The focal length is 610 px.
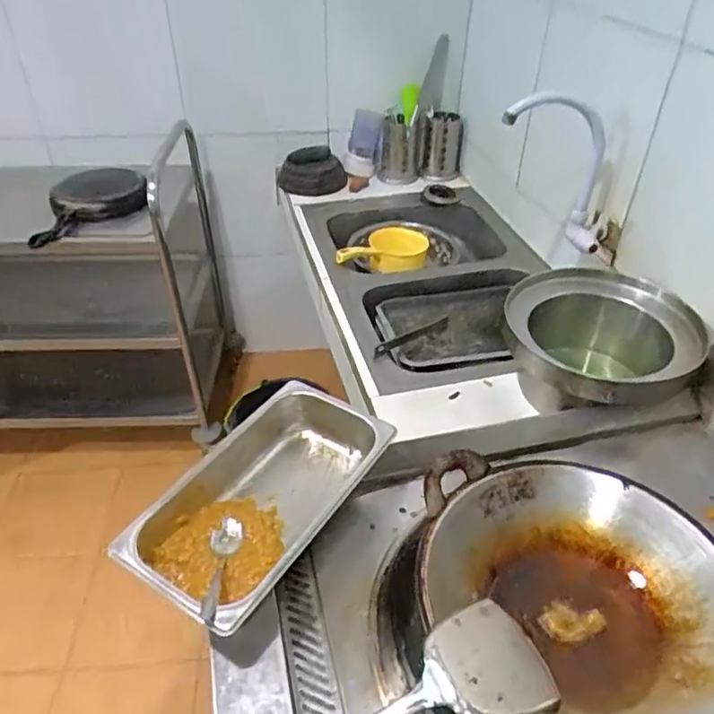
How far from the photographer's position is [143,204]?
4.553ft

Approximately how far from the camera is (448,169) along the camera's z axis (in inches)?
67.61

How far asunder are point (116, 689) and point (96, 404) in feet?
2.44

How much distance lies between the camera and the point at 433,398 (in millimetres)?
1054

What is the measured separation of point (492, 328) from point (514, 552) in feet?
2.15

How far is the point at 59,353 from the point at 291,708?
4.296 feet

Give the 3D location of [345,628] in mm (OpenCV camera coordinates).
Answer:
(-13, 321, 721)

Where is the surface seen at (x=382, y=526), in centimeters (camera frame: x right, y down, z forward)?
(3.3, 22.1, 79.7)

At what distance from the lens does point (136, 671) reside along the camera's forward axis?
132.9 centimetres

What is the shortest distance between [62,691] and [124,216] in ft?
3.42

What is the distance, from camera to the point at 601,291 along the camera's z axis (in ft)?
3.33

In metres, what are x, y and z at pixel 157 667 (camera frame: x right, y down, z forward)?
(-0.436, 0.679, 1.332)

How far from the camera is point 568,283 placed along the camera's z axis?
1.03 metres

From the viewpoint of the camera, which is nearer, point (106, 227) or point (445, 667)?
point (445, 667)

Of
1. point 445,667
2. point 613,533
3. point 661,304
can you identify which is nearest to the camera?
point 445,667

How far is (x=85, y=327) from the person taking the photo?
5.929ft

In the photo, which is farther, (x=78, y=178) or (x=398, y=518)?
(x=78, y=178)

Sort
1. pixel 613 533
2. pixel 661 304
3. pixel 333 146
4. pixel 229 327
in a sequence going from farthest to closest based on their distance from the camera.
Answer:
pixel 229 327 → pixel 333 146 → pixel 661 304 → pixel 613 533

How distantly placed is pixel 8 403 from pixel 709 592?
1.70 metres

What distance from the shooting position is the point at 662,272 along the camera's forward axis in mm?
1177

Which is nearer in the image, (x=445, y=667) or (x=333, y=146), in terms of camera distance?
(x=445, y=667)

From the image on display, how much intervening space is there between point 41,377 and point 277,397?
1.10m

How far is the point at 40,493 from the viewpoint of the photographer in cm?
162.2
